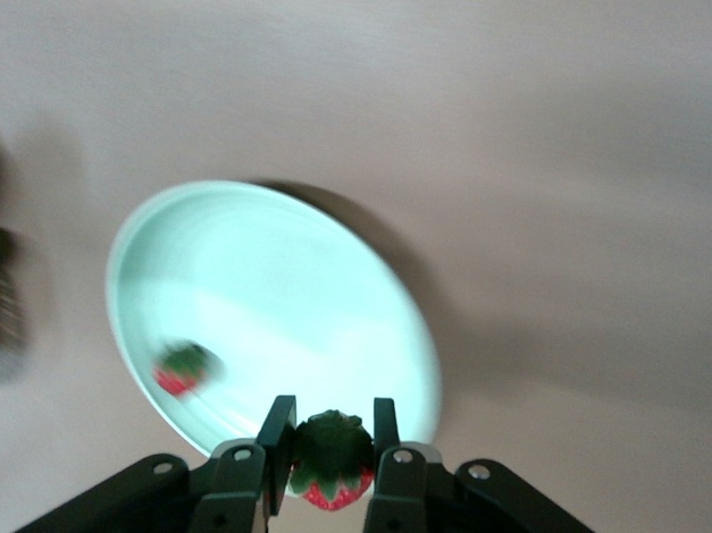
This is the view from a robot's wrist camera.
How far is the berry at (331,460) from me, looking through this camera? No need to be exact. Use a full sentence.

The berry at (331,460) has a depth from the camera of 13cm.

How far is point (169,95) from me, looking through this camera? No need to be exact. Use a full sentence.

Point (169,95) has a depth from the camera of 23cm.

How far is the plate at (370,279) from me, looking through this camera? No need to be exact. Use a full sentence.

The plate at (370,279) has a depth from the camera of 22cm.

How far is point (562,403) from me, looking through this camera? No need to be exact. Use a full sentence.

Point (562,403) has a depth from the camera of 22cm.

How far is point (677,171) from me, looking through this camera? No need to be exact. Use a full sentence.

Point (677,171) has a depth from the camera of 17cm.

How far is point (266,321) from me, looking through this camera? No need to be exact. Use a full sentence.

Point (266,321) has a depth from the camera of 26cm.

